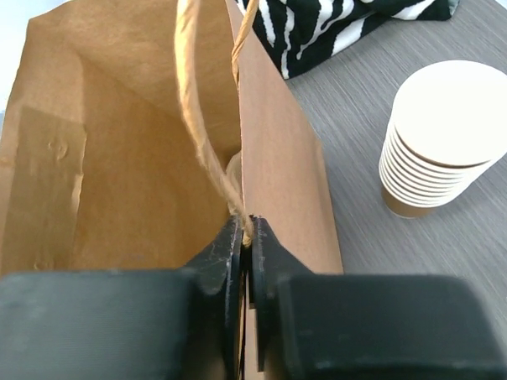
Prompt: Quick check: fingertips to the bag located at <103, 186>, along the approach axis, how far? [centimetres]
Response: approx. 7.6 cm

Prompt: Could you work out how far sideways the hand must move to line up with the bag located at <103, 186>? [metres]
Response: left by 0.112 m

